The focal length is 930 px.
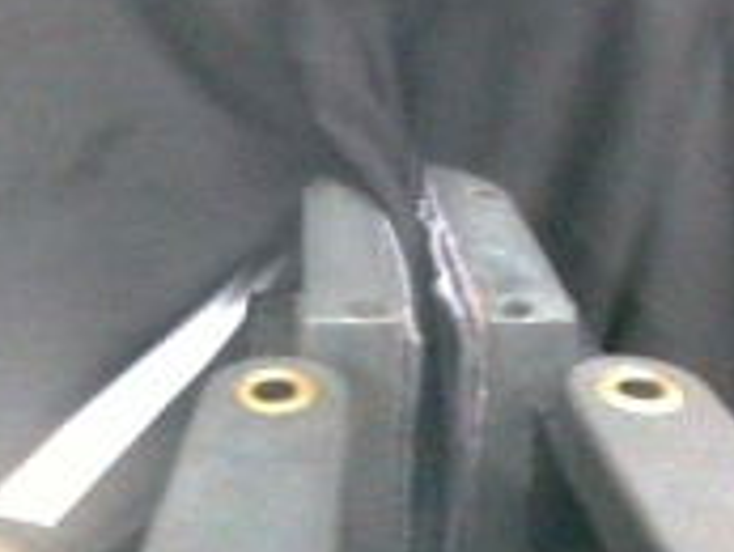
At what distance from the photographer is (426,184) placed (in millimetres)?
102

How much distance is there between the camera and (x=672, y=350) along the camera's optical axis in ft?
0.370

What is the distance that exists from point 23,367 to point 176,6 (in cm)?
6.1

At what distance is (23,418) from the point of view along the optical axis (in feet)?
0.383

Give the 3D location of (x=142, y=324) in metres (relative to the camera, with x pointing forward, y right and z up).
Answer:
(0.123, -0.030, -0.006)

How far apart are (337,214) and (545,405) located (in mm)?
30

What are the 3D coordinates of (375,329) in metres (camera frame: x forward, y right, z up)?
(0.075, 0.001, -0.004)

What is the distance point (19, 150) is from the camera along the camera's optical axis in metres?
0.134

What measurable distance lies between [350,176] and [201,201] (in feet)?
0.087

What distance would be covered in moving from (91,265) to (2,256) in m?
0.013

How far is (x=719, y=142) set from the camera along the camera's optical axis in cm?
12.6

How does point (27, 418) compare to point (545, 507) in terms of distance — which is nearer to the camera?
point (545, 507)

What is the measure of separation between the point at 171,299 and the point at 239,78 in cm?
3.5

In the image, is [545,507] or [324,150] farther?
[324,150]

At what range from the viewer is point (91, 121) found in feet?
0.448

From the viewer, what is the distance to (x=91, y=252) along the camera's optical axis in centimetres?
12.7

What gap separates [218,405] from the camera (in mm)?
67

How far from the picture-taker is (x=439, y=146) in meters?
0.126

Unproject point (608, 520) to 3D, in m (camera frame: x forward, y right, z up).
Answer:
(0.063, 0.016, -0.016)

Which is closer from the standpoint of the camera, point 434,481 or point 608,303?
point 434,481
